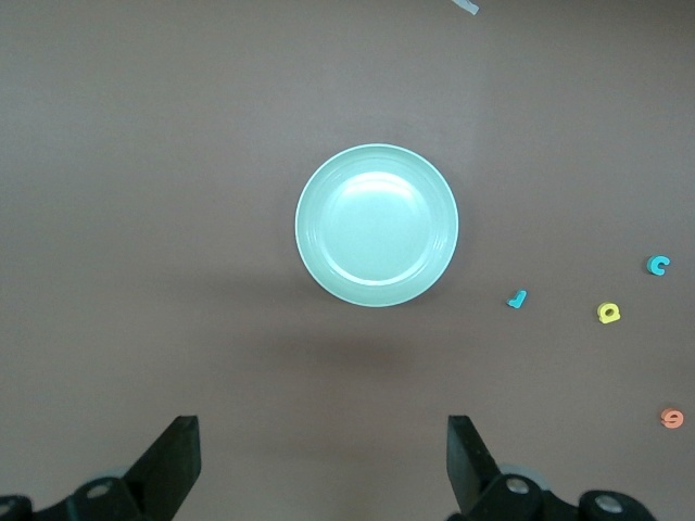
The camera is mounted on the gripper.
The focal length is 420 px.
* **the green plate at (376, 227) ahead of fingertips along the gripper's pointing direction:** 372 millimetres.
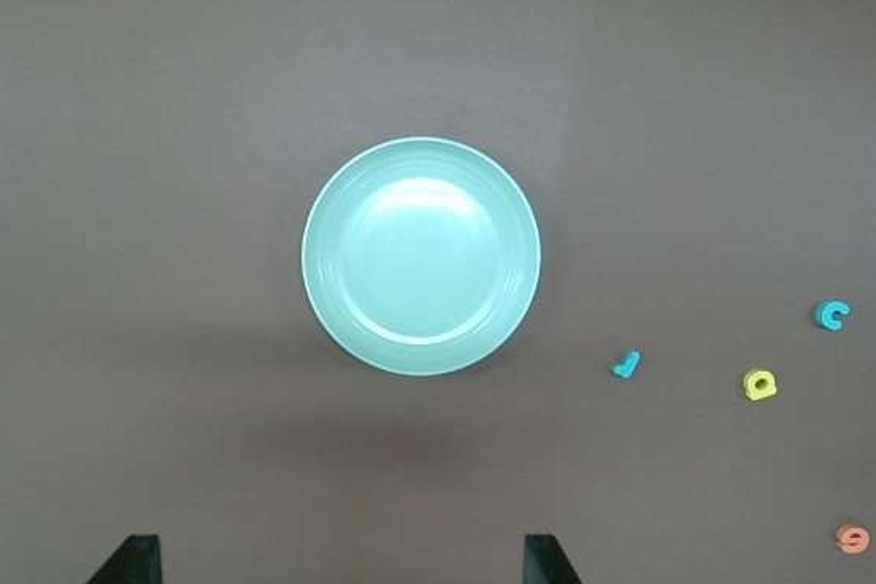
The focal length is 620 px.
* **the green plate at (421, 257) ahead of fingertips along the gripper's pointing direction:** 372 millimetres.
